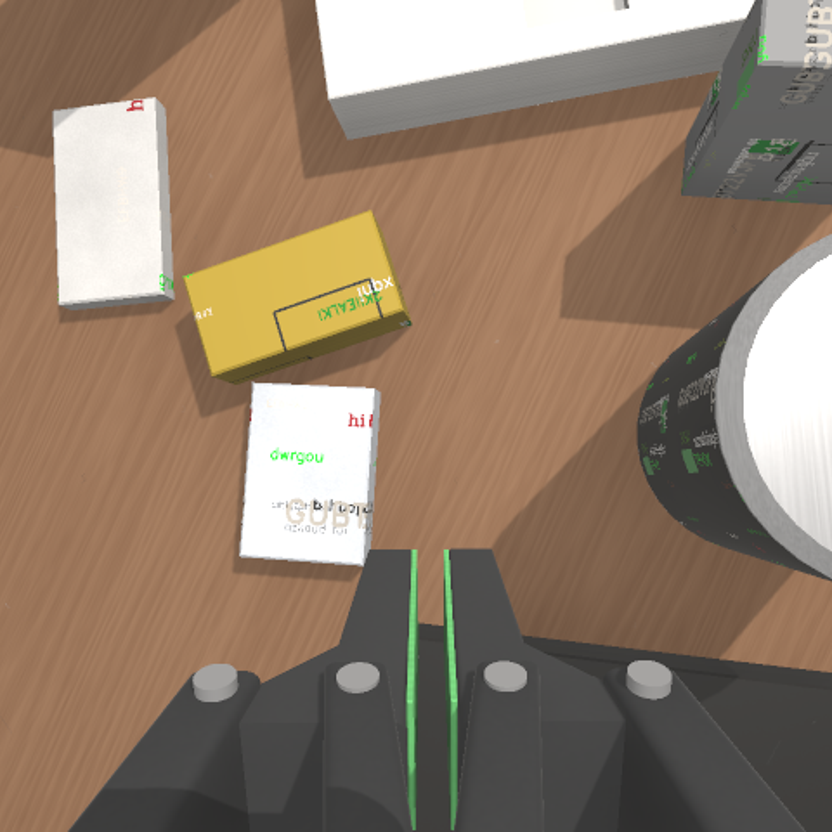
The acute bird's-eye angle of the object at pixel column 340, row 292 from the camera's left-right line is 18 degrees.
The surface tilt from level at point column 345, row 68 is 0 degrees.
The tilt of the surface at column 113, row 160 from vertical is 90 degrees.
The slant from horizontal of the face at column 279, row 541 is 0 degrees.
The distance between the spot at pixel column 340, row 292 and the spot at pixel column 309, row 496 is 0.07m.
